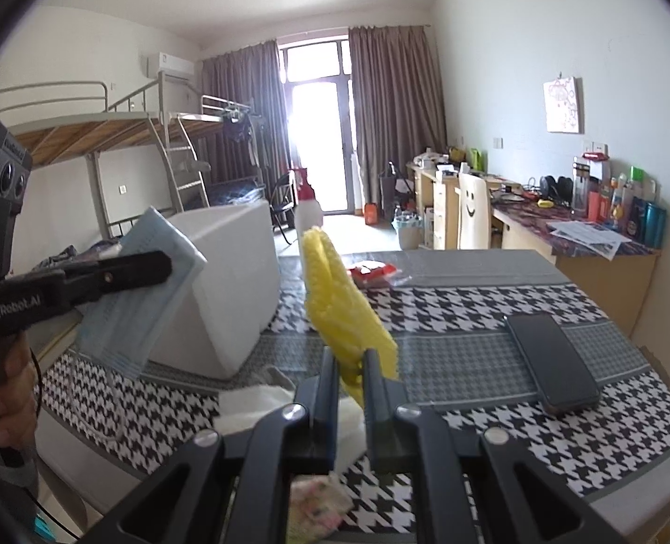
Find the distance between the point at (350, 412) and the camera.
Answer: ~20.7 cm
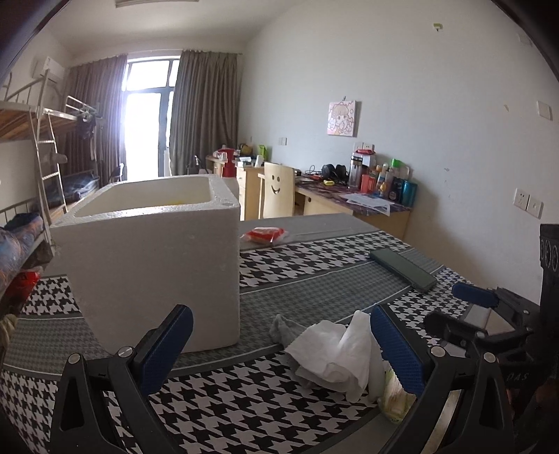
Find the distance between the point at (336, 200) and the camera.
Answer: ~93.4 cm
